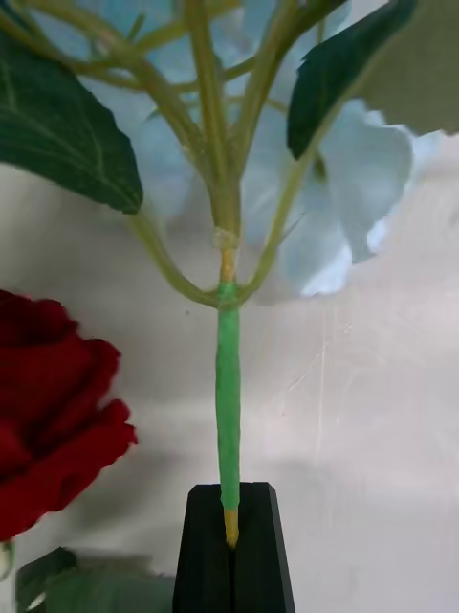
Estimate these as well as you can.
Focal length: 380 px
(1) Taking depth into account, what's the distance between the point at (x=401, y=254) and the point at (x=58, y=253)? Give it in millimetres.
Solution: 112 mm
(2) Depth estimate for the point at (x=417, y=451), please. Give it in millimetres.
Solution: 134 mm
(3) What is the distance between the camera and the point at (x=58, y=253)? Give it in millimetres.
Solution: 126 mm
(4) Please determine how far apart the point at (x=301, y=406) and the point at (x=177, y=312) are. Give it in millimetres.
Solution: 55 mm
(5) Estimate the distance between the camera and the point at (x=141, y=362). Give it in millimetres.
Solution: 132 mm
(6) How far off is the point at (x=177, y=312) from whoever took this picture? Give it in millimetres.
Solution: 128 mm
